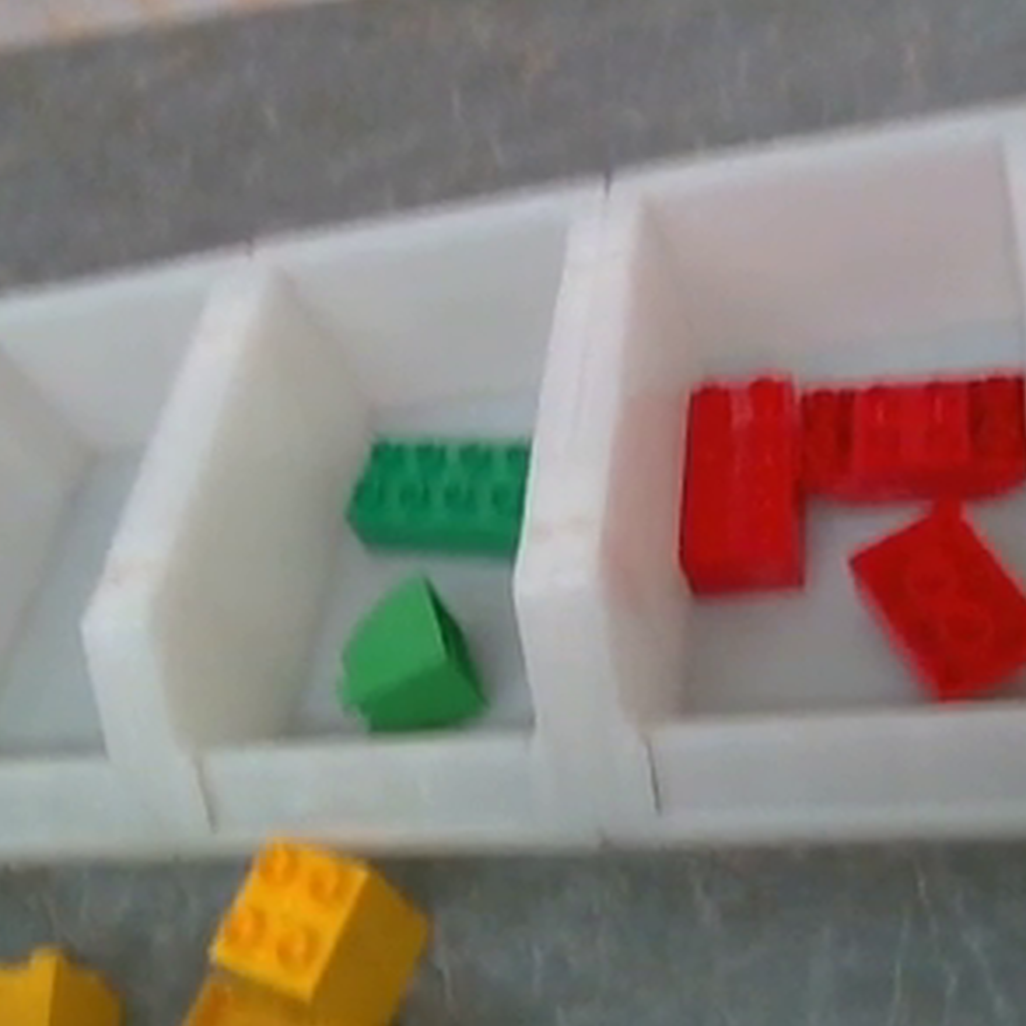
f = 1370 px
(1) For the log: distance between the green brick at (432, 495) and the red rectangular plastic brick at (744, 425)?
1: 0.10 metres
2: 0.05 metres
Solution: 1
(2) The red rectangular plastic brick at (744, 425): how long?
1: 0.13 metres
2: 0.06 metres
3: 0.29 metres
Solution: 2
(3) What is the length of the orange-yellow brick at (316, 933) at its widest or tallest, whichever is longer?
1: 0.23 metres
2: 0.05 metres
3: 0.50 metres
4: 0.10 metres
Solution: 2
